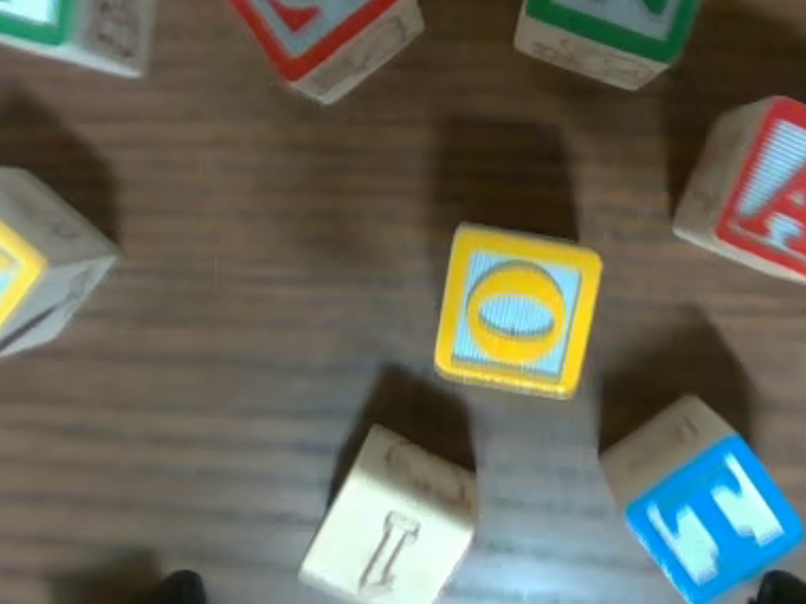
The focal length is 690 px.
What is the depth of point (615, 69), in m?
0.14
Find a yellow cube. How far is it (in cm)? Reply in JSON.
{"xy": [522, 286], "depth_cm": 13.6}
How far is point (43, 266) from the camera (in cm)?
13.6
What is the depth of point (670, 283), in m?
0.17
